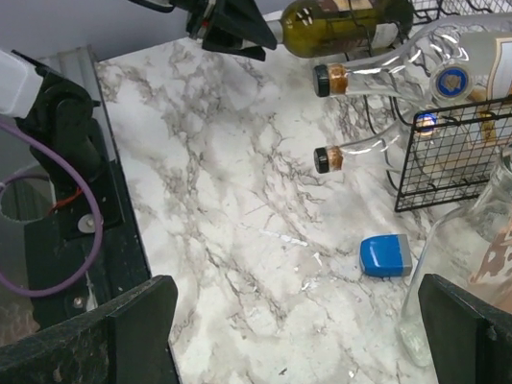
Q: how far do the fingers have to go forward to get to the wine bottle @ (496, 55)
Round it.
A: 0.26 m
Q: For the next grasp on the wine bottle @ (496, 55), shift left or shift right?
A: right
